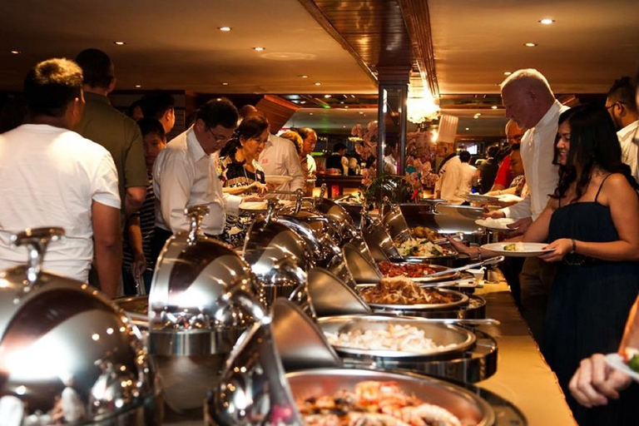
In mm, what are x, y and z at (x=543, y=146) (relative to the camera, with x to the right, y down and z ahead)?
(1191, -356, 4219)

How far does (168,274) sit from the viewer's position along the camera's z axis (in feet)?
4.18

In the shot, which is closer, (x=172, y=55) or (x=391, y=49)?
(x=391, y=49)

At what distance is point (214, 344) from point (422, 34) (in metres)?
5.23

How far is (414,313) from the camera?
207 centimetres

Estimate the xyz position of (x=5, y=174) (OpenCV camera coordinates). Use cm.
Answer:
(-95, -12, 239)

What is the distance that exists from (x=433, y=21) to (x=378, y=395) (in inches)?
218

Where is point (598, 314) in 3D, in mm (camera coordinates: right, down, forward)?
(1075, 389, 3061)

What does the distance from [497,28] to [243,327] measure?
6077 mm

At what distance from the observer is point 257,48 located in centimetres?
858

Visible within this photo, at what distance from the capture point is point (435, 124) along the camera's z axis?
706 inches

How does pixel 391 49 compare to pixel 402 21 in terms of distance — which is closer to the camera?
pixel 402 21

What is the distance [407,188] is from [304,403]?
4.21m

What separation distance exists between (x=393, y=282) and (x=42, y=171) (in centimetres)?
111

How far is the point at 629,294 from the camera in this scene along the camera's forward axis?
122 inches

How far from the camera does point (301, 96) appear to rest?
14516 mm

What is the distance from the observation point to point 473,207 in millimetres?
5023

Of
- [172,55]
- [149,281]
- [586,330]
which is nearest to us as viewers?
[586,330]

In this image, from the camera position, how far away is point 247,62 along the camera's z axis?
9836 millimetres

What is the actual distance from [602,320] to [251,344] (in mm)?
2386

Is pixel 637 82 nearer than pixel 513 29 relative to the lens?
Yes

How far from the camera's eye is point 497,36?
726 centimetres

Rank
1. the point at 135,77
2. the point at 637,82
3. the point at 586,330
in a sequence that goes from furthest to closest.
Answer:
the point at 135,77, the point at 586,330, the point at 637,82
